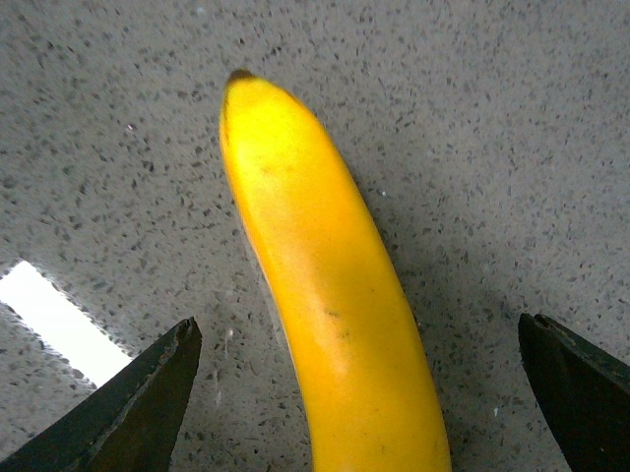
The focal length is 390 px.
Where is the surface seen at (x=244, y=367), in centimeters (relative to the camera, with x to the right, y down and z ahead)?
(-2.3, 4.0, 12.4)

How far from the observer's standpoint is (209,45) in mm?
144

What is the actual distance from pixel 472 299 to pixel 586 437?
0.066 metres

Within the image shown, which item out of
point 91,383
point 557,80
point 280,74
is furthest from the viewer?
point 557,80

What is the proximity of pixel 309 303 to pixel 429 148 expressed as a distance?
0.288 feet

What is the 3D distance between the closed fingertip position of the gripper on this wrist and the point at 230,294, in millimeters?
45

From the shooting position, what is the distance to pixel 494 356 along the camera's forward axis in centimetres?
13.9

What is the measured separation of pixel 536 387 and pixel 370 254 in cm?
5.1

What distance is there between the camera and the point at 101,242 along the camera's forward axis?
0.125 m

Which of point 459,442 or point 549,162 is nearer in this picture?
point 459,442

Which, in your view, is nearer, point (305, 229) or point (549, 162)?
point (305, 229)

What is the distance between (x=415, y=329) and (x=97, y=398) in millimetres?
75

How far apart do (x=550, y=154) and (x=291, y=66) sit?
0.110m

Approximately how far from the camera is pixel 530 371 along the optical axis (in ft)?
0.317

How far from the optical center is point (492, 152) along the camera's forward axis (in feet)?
0.507

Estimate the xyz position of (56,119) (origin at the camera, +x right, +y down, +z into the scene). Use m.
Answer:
(-0.087, -0.041, 0.131)

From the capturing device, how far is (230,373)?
12.4 cm

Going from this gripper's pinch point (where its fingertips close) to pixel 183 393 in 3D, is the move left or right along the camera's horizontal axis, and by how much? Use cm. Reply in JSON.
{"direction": "left", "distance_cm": 3.8}

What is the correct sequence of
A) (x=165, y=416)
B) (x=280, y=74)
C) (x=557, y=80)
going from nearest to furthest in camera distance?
(x=165, y=416) < (x=280, y=74) < (x=557, y=80)

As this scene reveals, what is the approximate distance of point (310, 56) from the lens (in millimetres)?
149

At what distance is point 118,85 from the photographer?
0.136 metres

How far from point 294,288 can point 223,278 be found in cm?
4.2

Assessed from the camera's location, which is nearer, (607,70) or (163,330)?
(163,330)

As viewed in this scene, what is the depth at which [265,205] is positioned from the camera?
99mm

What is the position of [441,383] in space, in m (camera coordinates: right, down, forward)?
(0.043, 0.049, 0.134)

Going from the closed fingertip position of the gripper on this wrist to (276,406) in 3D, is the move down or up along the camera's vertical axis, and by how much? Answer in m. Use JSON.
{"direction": "down", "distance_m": 0.030}

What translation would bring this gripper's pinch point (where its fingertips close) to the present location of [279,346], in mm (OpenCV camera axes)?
(-20, 12, 27)
